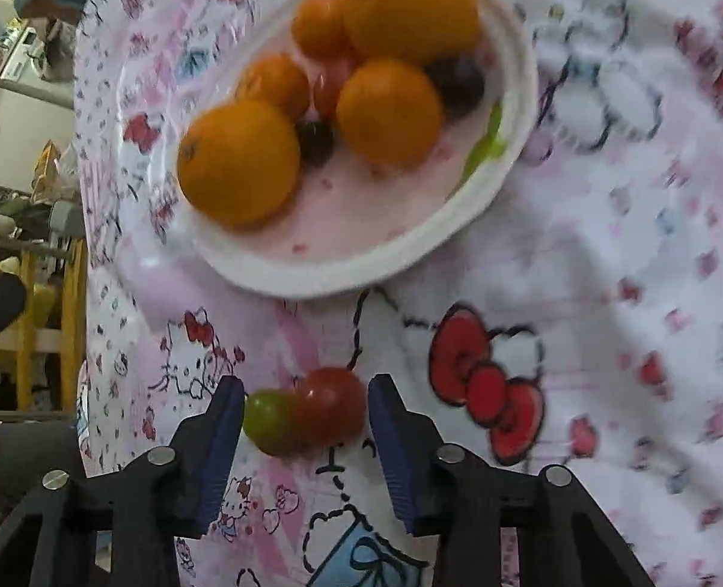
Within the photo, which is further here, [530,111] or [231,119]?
[231,119]

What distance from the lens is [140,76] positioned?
0.265 meters

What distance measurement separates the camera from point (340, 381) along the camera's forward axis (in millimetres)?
145

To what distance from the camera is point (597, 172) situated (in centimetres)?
10.8

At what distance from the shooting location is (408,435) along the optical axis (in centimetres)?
9.0

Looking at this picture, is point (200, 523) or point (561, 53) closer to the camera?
point (200, 523)

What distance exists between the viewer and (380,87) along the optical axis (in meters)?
0.127

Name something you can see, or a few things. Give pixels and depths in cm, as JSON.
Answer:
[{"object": "red tomato", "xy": [329, 405], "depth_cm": 14.2}, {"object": "cloth", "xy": [621, 283], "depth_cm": 9.8}]

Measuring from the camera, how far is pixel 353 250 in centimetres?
15.0

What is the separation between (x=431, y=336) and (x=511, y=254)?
0.143 feet

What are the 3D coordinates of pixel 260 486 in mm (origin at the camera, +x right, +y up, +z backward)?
(-48, -98, -165)

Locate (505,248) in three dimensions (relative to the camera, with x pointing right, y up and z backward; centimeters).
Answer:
(5.2, 1.6, -12.4)

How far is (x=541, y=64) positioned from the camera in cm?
12.1

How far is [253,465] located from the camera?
0.172 m

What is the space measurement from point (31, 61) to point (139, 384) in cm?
278.2

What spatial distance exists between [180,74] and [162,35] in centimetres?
10.7

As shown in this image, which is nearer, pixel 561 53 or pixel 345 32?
pixel 561 53

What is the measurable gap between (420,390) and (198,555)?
0.543ft
